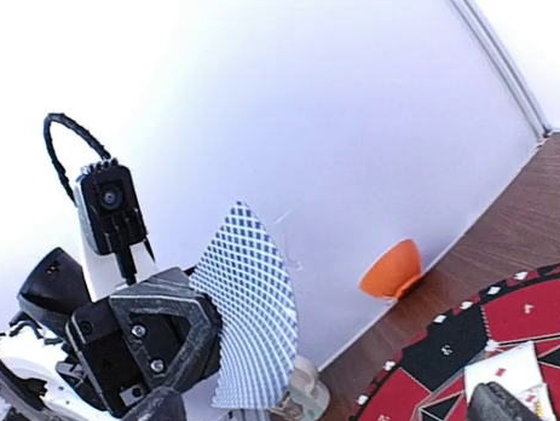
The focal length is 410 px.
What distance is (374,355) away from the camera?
560 mm

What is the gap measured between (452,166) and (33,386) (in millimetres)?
736

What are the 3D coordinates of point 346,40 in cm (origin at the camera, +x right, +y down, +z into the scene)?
(9.9, -26.1, 58.9)

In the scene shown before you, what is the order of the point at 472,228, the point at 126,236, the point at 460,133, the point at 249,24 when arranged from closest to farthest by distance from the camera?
the point at 126,236 < the point at 249,24 < the point at 472,228 < the point at 460,133

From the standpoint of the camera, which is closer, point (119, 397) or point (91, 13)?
point (119, 397)

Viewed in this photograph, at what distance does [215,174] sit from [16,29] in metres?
0.400

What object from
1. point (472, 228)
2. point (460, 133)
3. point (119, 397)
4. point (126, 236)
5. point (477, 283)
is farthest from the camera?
point (460, 133)

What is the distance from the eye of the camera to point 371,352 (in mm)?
567

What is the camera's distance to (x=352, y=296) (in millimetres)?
677

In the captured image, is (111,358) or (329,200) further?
(329,200)

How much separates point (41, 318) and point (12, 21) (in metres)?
0.492

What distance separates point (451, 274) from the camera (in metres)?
0.568

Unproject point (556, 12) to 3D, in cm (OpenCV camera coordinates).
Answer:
(39.3, -28.3, 44.5)

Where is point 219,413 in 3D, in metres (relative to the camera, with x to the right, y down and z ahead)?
(-0.117, 0.373, 0.694)

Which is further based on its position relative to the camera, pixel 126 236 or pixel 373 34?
pixel 373 34

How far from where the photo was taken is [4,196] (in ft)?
1.825

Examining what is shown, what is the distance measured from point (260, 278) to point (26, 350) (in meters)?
0.418

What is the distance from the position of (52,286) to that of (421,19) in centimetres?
63.9

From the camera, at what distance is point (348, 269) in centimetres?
66.6

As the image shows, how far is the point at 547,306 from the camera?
38.8 centimetres

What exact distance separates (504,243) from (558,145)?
0.224 m

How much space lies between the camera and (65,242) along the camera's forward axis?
0.586m

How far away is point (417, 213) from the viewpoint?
0.668 meters
